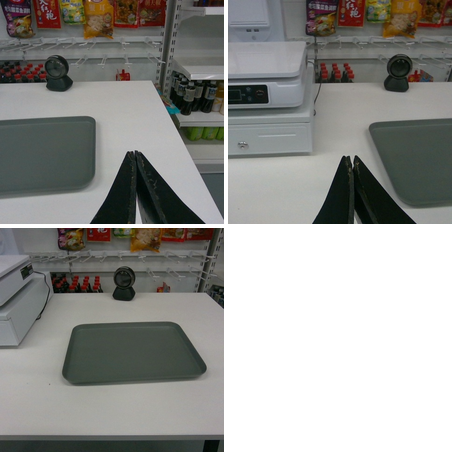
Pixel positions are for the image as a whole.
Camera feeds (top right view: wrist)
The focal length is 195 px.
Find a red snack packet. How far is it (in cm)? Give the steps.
Pixel: (350, 12)
Opposite edges: (338, 13), (364, 13)
Size in the image = 364 − 338 = 26 px
Real size ≈ 13.7 cm
Depth = focal length × real size / size in the image = 195 × 13.7 / 26 = 102.8 cm
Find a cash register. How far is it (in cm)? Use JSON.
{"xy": [241, 91], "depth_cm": 35.5}
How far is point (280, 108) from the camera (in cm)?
40.4
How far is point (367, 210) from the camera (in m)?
0.073
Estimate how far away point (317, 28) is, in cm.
103.9
